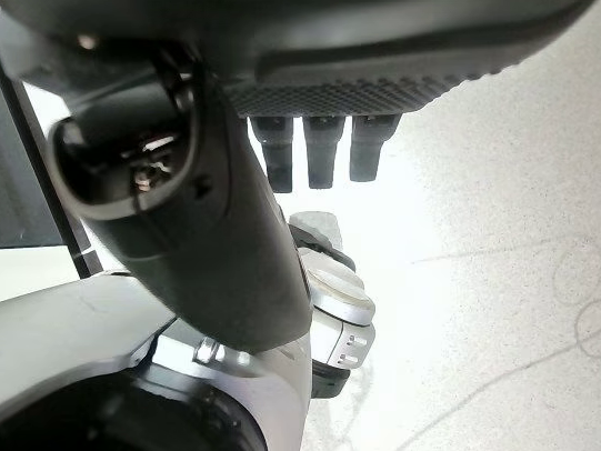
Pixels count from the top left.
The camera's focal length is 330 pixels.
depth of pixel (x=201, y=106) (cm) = 5
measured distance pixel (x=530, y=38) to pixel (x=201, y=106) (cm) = 5
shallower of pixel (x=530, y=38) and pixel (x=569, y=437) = pixel (x=530, y=38)
